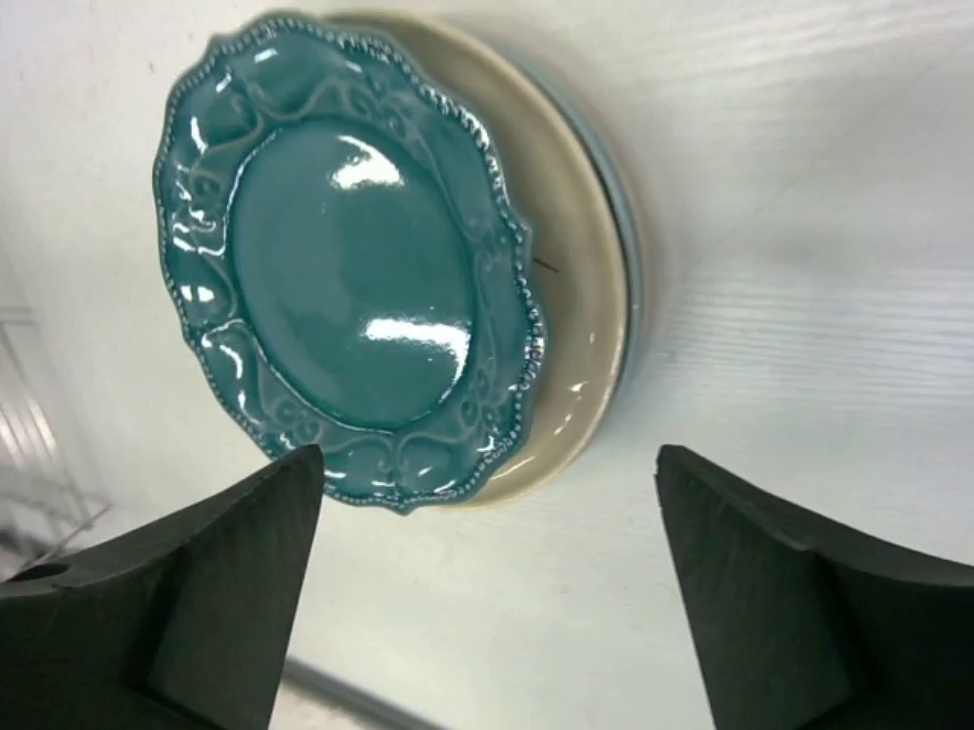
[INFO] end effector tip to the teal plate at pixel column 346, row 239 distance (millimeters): 135
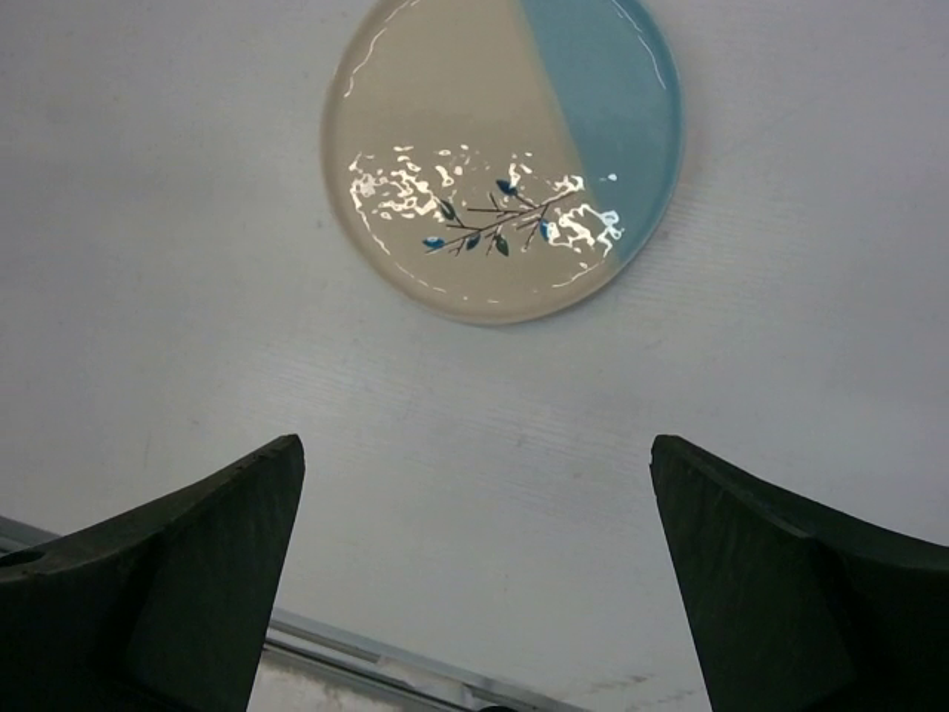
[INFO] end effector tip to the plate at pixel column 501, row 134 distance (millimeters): 245
